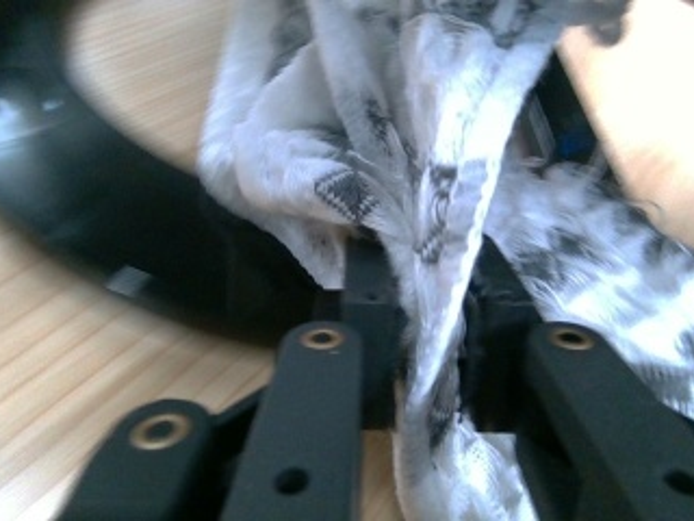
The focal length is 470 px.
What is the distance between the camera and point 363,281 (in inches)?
3.36

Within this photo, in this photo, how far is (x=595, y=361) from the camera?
66mm

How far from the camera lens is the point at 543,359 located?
68 mm

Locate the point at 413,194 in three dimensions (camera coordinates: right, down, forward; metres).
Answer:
(0.013, -0.013, 0.089)

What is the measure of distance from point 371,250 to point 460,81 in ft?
0.117

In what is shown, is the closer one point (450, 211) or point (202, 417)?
point (202, 417)

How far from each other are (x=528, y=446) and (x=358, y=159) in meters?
0.060

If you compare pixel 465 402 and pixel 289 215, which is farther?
pixel 289 215

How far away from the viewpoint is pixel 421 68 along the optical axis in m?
0.086

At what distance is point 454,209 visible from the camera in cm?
8.2

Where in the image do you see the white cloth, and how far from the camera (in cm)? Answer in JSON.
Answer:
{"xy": [419, 163], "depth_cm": 8.7}

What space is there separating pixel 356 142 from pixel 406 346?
4.1 centimetres

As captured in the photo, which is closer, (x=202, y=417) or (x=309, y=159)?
(x=202, y=417)

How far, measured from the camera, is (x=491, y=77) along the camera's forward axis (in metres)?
0.084

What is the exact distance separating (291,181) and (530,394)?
0.199 feet

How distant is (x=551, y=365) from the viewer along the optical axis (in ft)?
0.217

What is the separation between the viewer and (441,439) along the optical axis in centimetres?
8.5

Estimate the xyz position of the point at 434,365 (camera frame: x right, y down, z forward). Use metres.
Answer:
(0.015, 0.018, 0.082)
